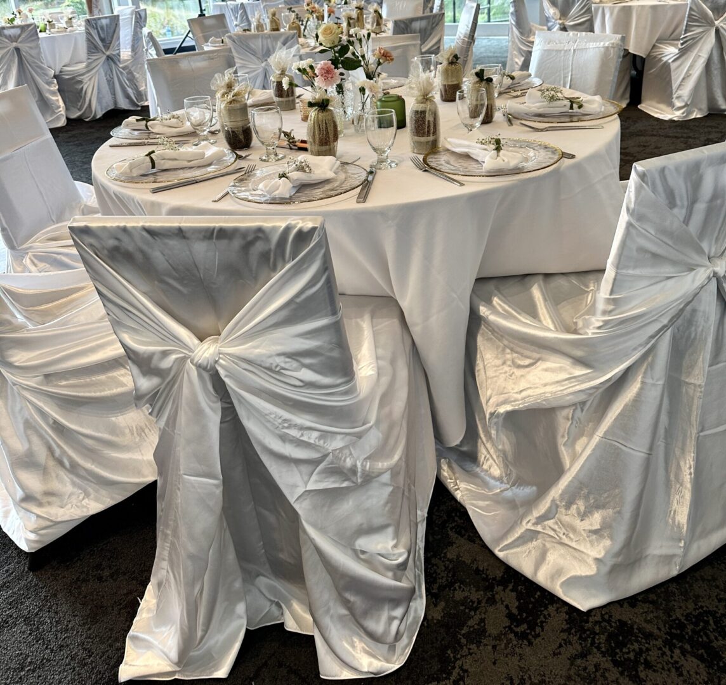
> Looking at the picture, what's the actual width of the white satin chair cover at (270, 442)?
1.9 ft.
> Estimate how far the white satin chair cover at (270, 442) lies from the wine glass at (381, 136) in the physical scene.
2.6 ft.
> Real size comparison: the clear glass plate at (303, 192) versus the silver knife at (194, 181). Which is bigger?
The clear glass plate.
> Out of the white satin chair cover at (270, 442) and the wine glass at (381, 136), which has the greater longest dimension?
The white satin chair cover.
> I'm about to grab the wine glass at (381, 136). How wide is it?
0.2 ft.
